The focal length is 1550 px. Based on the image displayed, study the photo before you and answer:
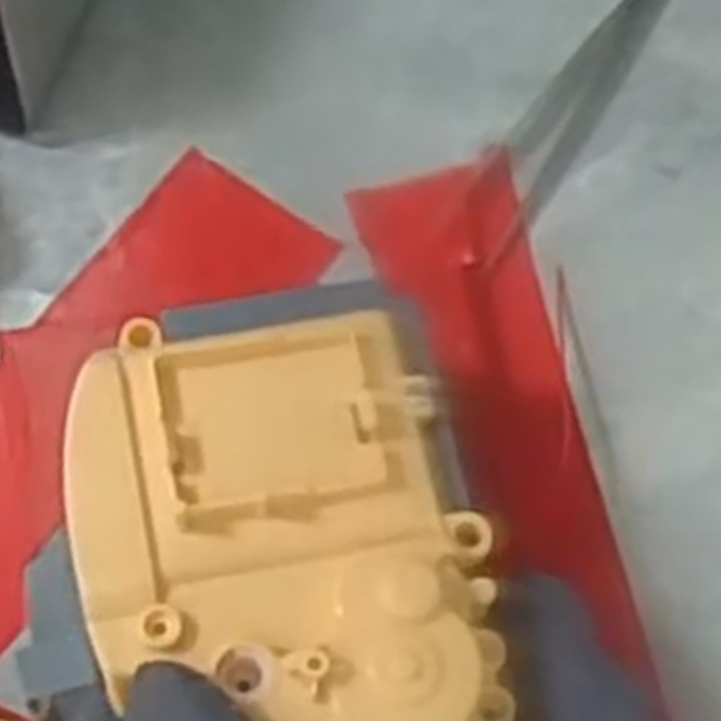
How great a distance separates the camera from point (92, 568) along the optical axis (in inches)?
11.19

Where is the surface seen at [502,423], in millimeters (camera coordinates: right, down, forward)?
(32, 14, 350)

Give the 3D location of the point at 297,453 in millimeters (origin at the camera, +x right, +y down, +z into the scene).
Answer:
(-12, 18, 293)

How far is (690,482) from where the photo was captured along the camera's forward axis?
0.35 metres

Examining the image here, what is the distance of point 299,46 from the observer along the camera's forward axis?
0.40 m

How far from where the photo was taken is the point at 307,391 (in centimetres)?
29.8

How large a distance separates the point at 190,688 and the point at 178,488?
4.0 centimetres

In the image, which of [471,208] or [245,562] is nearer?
[245,562]

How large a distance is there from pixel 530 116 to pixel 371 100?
40mm

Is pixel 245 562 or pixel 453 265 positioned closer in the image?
pixel 245 562

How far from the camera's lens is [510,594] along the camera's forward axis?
297 mm

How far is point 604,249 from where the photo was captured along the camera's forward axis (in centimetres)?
38.2

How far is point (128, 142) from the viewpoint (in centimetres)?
38.7

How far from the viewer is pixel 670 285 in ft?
1.24

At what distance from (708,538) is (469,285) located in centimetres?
7.9

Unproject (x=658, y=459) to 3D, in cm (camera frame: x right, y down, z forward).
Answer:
(6.7, 2.2, 35.5)

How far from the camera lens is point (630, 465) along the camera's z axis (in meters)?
0.35

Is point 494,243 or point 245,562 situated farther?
point 494,243

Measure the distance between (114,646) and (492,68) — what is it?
7.69 inches

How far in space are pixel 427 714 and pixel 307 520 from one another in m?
0.04

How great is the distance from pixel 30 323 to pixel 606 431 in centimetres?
13.6
